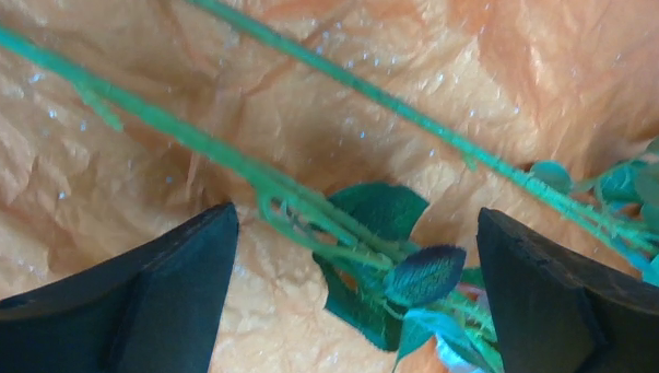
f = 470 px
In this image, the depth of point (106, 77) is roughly 4.9 inches.
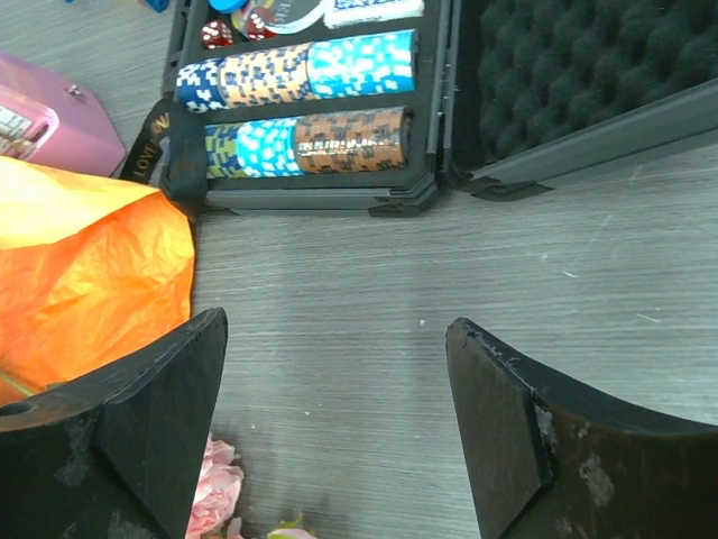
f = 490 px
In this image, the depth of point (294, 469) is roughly 13.2 inches.
